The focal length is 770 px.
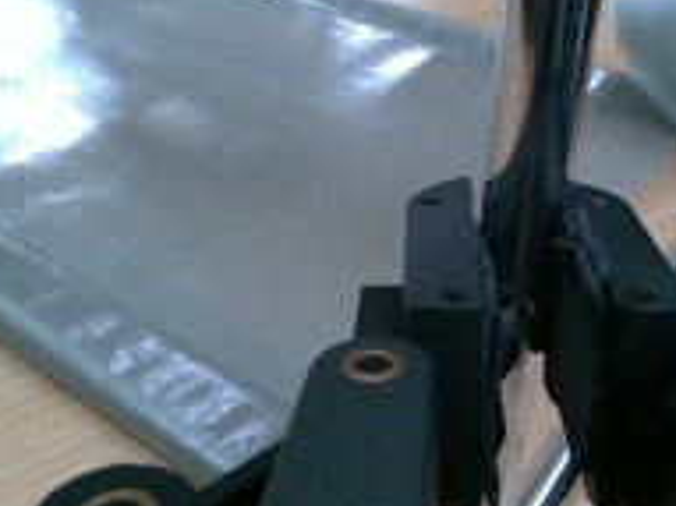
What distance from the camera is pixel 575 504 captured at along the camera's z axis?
178mm

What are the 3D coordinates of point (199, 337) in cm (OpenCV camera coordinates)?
(-3.8, 2.4, 22.4)

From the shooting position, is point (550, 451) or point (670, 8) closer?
point (550, 451)

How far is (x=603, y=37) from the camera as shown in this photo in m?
0.398

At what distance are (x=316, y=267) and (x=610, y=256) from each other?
0.558 ft

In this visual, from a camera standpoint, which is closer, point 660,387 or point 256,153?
point 660,387

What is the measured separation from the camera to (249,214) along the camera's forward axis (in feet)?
0.888

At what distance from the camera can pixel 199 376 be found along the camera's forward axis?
0.213 metres

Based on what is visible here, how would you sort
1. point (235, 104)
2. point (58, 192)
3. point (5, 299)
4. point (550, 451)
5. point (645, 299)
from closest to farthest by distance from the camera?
point (645, 299) < point (550, 451) < point (5, 299) < point (58, 192) < point (235, 104)

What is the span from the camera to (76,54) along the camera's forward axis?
370 mm

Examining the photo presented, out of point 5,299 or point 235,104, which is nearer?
point 5,299

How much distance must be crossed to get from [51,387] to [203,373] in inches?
1.51

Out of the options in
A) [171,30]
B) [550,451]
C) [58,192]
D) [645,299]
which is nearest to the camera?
[645,299]

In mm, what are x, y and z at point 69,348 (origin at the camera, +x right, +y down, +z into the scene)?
(-73, 26, 221)

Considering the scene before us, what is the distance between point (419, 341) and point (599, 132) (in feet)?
0.874

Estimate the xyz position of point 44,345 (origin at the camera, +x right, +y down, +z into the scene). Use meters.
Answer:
(-0.079, 0.025, 0.222)

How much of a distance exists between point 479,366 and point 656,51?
0.271 m

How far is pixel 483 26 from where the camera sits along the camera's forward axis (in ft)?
1.336

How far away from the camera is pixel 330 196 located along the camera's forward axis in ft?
0.918

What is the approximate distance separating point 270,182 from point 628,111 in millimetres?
165

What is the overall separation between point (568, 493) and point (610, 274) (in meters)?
0.117

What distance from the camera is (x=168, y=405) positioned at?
20.5cm

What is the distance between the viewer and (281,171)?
0.292 metres
